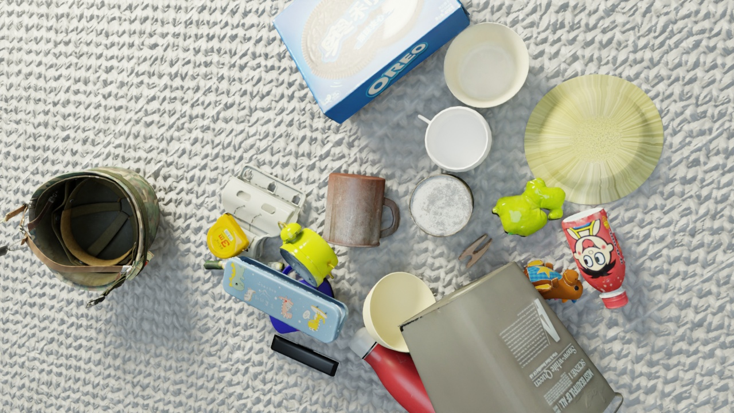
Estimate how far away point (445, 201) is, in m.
0.742
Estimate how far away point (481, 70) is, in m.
0.719
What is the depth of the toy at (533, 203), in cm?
76.8
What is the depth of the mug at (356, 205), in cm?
81.1
